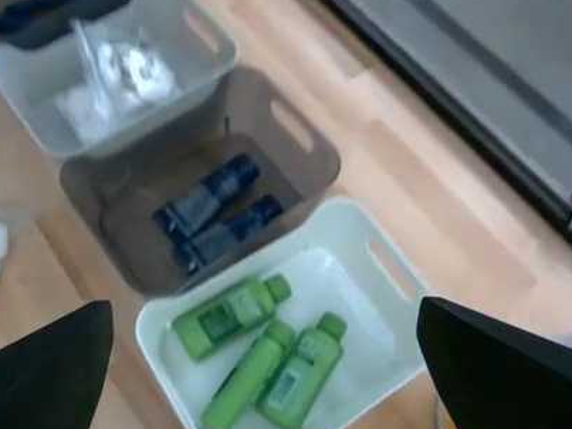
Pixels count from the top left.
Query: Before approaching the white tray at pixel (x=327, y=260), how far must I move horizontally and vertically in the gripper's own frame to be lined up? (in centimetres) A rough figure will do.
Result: The sideways and vertical offset from the gripper's axis to the white tray at pixel (x=327, y=260) is 7 cm right and 10 cm down.
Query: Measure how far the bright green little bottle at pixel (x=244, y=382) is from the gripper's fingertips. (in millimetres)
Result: Around 248 mm to the bright green little bottle at pixel (x=244, y=382).
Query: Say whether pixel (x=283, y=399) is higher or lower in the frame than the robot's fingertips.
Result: Pixel (x=283, y=399) is lower in the frame.
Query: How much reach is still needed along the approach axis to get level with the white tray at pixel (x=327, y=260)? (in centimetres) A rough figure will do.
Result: 29 cm more.
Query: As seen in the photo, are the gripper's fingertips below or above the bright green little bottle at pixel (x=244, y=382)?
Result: The gripper's fingertips appear above the bright green little bottle at pixel (x=244, y=382) in the photo.
